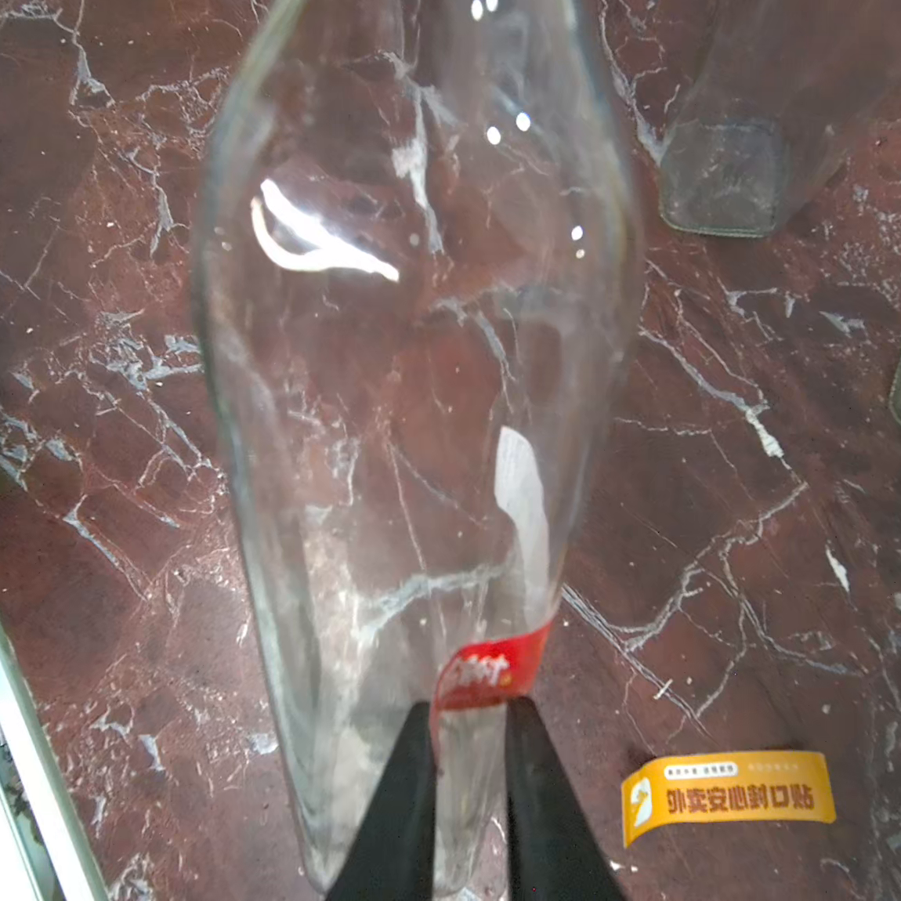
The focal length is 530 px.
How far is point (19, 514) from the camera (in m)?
0.23
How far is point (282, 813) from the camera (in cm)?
20.2
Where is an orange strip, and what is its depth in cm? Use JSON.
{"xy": [726, 794], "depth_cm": 19.2}
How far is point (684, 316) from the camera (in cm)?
22.4
